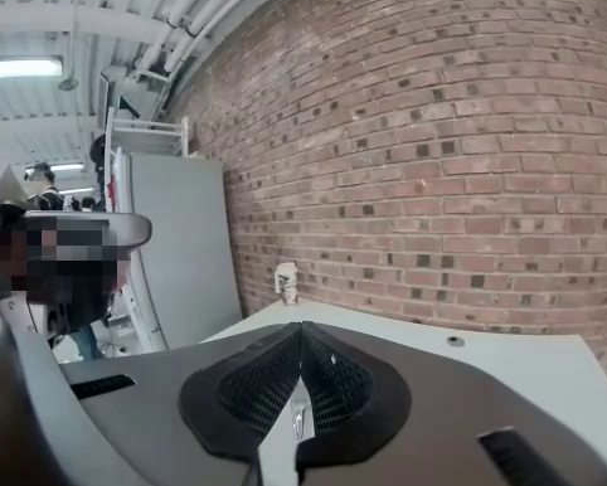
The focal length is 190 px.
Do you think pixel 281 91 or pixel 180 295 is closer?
pixel 281 91

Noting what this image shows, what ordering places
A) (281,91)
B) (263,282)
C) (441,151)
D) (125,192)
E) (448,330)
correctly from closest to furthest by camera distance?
1. (441,151)
2. (448,330)
3. (125,192)
4. (281,91)
5. (263,282)

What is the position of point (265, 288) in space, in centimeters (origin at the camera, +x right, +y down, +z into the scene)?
(-21.8, 26.4, 106.4)

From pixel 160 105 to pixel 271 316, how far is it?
2.377 metres

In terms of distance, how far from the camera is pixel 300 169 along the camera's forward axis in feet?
2.506

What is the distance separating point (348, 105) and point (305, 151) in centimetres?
24.7

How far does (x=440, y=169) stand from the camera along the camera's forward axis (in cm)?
47.3

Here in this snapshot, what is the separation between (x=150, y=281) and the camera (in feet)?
2.354

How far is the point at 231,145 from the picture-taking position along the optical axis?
1011mm

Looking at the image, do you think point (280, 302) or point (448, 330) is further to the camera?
point (280, 302)

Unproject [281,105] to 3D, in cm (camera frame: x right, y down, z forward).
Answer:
(-10.1, -63.2, 74.7)

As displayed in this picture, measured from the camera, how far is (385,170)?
1.869 ft

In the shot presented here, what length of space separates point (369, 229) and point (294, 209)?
0.343m

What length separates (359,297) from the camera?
72.0cm

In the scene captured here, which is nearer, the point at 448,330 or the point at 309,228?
the point at 448,330

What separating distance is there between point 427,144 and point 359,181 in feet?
0.830

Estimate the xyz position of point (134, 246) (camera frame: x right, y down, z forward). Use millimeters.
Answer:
(-142, 5, 129)

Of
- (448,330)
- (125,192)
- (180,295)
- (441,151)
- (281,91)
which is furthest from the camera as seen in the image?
(180,295)

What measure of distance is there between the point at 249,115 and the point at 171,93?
1.643m

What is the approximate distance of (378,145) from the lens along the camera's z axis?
56.4 cm

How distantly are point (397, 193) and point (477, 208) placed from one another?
251 millimetres

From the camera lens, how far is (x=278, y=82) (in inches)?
28.58

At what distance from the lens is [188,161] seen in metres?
0.821
